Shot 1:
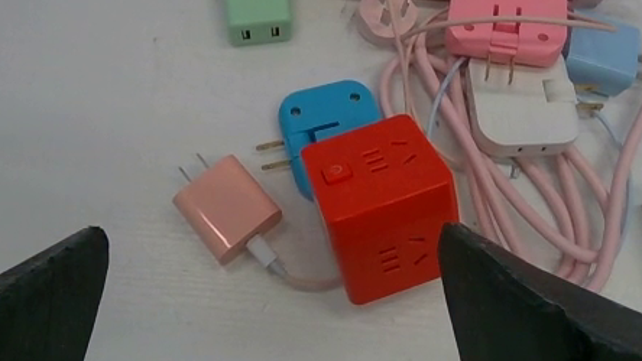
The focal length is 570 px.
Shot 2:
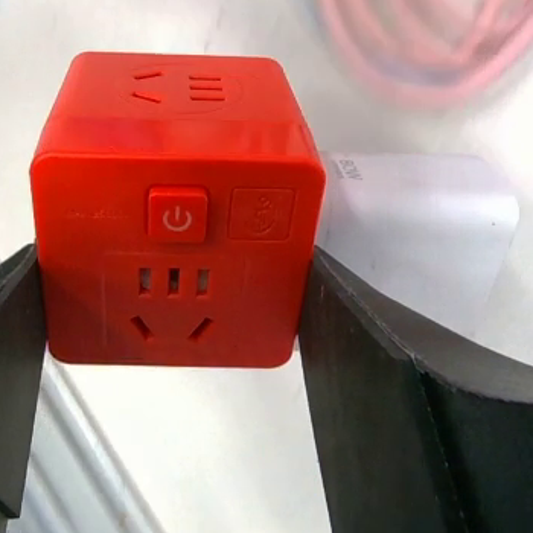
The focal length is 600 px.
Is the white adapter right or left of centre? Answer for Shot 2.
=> Right.
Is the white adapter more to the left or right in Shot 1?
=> Right.
